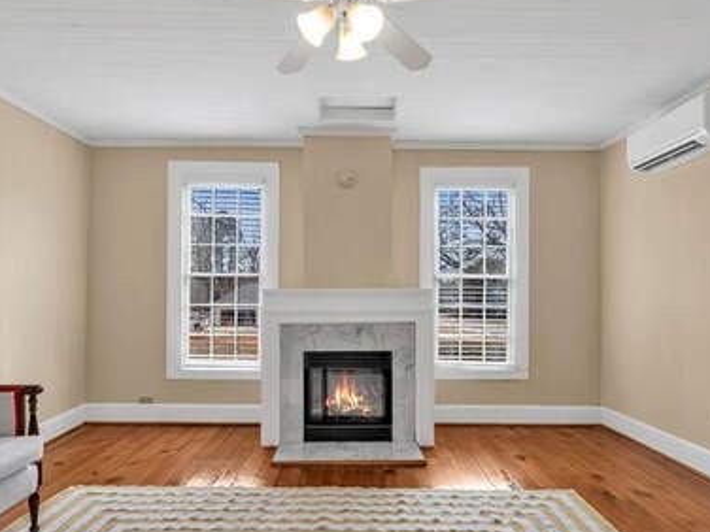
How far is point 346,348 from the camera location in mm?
4726

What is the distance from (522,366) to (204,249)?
300 cm

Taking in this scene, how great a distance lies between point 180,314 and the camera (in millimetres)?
5297

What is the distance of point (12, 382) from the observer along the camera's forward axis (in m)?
4.18

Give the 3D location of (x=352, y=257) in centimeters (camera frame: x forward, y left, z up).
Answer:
(472, 2, 6)

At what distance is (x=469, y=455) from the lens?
4.30m

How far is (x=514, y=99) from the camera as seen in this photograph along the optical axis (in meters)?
4.15

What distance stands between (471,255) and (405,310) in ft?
3.73

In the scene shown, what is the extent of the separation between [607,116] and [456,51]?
5.94ft

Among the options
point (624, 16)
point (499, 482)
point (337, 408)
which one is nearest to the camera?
point (624, 16)

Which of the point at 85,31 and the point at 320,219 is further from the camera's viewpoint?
the point at 320,219

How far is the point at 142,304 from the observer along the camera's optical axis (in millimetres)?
5321

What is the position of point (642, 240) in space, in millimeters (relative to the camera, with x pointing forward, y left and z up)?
(4642, -2213, 192)

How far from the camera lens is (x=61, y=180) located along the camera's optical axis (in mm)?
4897

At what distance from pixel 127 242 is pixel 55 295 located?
0.79 m

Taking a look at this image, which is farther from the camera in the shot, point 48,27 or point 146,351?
point 146,351

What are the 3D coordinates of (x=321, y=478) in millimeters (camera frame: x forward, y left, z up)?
(3804, 209, -1351)

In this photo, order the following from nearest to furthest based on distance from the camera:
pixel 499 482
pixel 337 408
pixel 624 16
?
pixel 624 16 < pixel 499 482 < pixel 337 408

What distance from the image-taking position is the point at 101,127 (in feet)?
16.3

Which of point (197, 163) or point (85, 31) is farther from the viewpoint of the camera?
point (197, 163)

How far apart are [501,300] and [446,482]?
2131 millimetres

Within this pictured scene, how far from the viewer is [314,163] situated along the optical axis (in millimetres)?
4777

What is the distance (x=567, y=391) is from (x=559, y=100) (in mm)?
2546
